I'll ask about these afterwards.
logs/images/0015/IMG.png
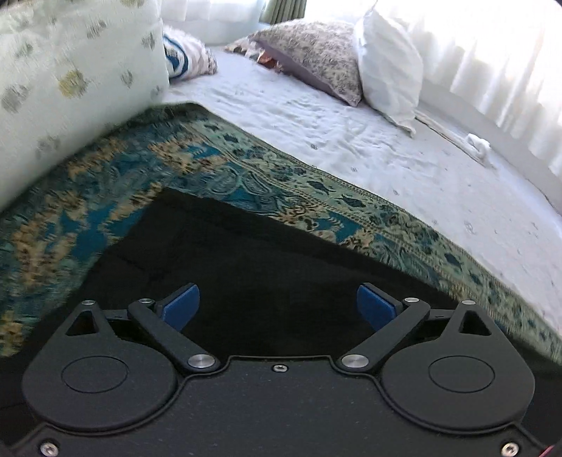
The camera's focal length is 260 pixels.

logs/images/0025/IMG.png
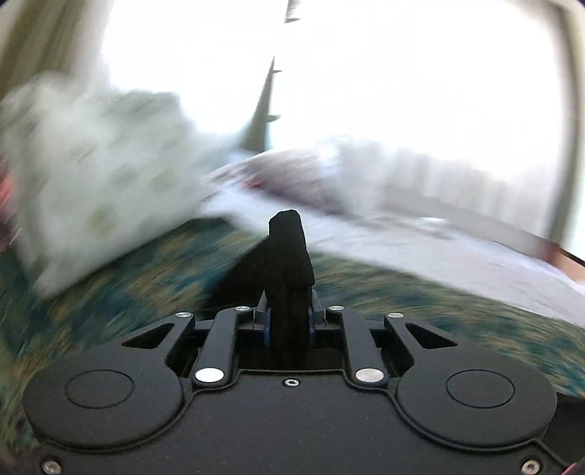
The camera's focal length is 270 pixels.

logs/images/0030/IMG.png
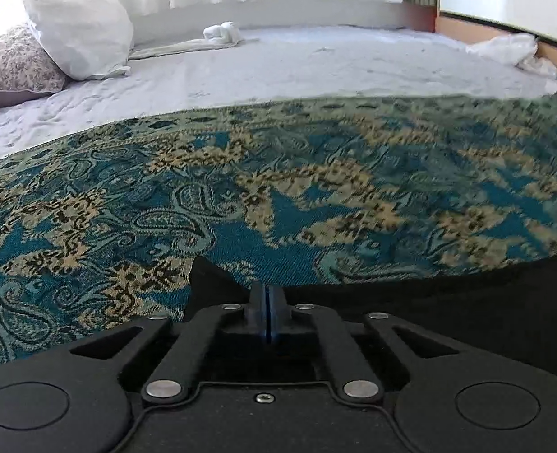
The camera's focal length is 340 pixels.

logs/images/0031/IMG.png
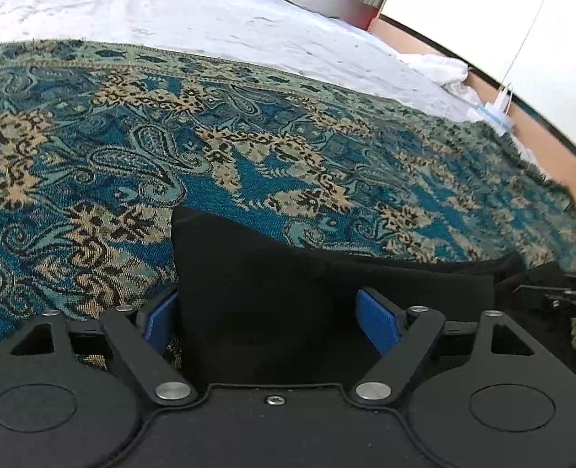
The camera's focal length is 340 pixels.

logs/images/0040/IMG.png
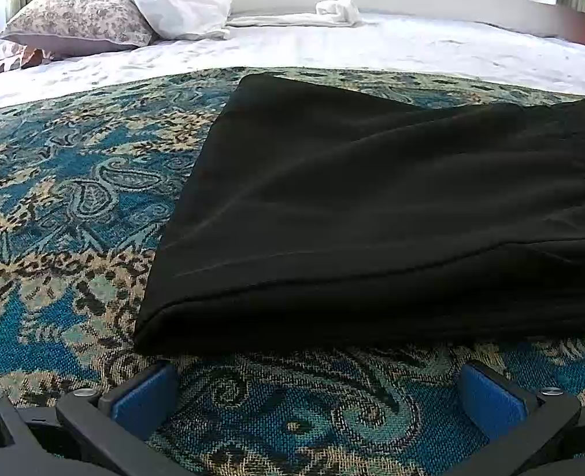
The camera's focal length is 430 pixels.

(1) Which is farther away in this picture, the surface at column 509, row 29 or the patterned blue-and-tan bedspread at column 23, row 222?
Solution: The surface at column 509, row 29
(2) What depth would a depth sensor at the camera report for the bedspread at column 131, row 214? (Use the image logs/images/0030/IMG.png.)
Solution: Approx. 24.8 cm
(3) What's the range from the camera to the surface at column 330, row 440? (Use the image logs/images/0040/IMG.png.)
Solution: Approx. 12.5 cm
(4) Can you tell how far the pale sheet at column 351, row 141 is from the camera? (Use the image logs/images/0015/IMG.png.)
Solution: Approx. 50.2 cm
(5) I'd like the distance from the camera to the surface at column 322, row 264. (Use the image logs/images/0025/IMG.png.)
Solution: Approx. 53.2 cm
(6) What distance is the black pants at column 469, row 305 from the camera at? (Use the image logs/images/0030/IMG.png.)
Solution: Approx. 15.6 cm
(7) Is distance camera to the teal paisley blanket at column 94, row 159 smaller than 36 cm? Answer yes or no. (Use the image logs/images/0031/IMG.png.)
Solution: Yes
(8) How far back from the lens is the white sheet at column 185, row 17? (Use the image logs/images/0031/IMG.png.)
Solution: Approx. 54.7 cm
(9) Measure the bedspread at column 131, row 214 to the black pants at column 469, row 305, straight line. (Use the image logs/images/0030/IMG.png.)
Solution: Approx. 24.2 cm
